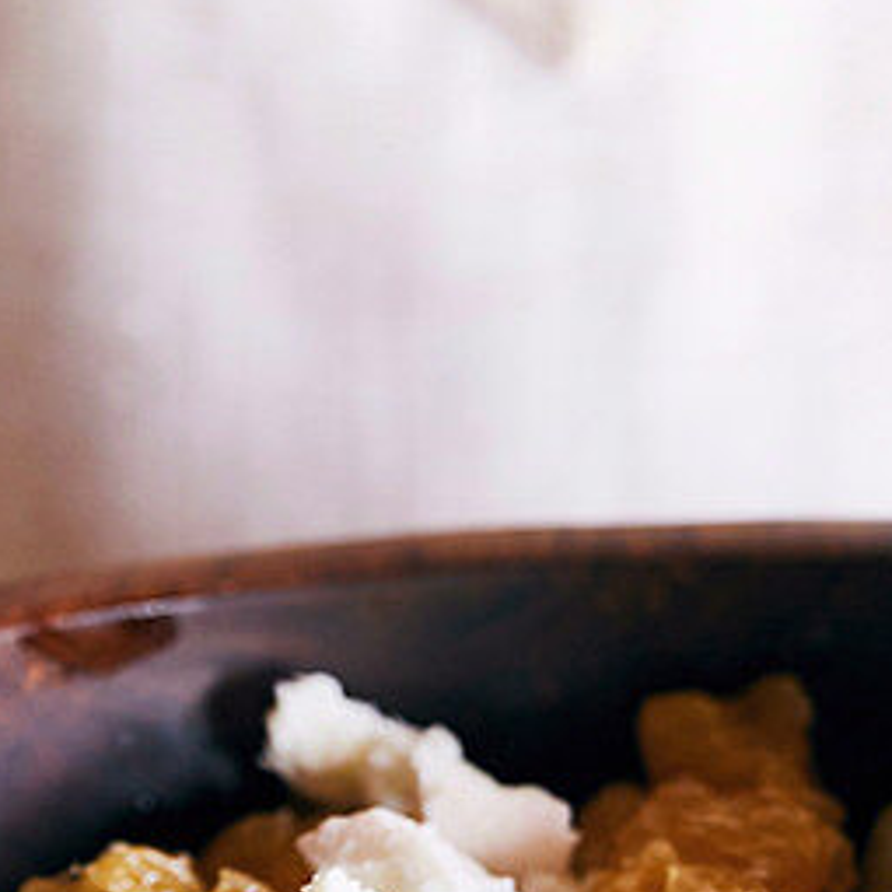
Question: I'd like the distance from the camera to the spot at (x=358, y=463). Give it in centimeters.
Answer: 52.8 centimeters

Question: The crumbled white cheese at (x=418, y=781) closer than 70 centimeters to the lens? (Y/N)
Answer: Y

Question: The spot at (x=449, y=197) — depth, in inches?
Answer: 20.3 inches

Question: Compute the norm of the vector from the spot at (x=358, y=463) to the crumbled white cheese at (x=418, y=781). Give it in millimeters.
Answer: 122 millimeters

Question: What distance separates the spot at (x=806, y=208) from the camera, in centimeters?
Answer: 51.8 centimeters

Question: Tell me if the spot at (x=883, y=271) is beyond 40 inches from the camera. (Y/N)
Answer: N

